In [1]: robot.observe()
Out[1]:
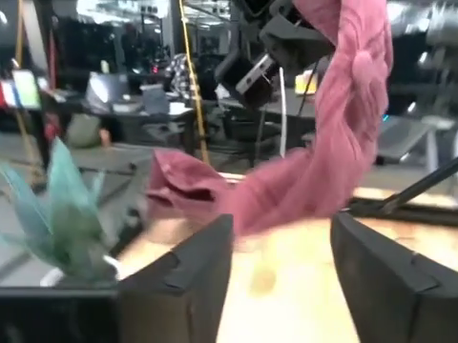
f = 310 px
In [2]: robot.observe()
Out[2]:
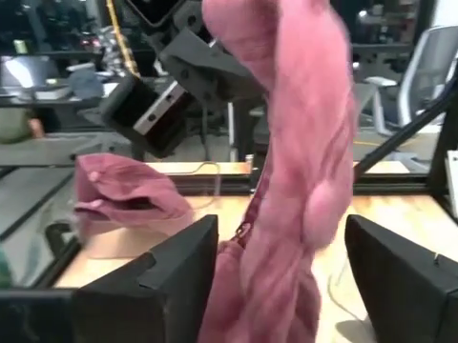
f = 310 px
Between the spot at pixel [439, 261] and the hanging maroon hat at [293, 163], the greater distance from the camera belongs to the hanging maroon hat at [293, 163].
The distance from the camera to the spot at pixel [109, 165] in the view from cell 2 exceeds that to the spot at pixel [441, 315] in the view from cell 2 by 0.5 meters.
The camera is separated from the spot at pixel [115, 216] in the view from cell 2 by 0.5 meters.
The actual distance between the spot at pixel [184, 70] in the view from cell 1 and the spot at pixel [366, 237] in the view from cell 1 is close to 3.8 meters.
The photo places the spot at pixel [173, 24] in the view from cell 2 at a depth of 0.2 meters.
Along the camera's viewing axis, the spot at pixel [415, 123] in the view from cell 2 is 0.6 meters out.
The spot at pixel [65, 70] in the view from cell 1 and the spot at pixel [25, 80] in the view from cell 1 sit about 1.6 meters from each other.
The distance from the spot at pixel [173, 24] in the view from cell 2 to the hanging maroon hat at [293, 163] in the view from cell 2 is 0.2 meters.
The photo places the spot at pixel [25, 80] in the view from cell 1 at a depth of 2.7 meters.
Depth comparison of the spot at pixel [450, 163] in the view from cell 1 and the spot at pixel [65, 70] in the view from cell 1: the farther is the spot at pixel [65, 70] in the view from cell 1.
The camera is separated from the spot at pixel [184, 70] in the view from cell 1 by 3.7 meters.
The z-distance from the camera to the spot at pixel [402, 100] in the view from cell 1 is 3.1 meters.
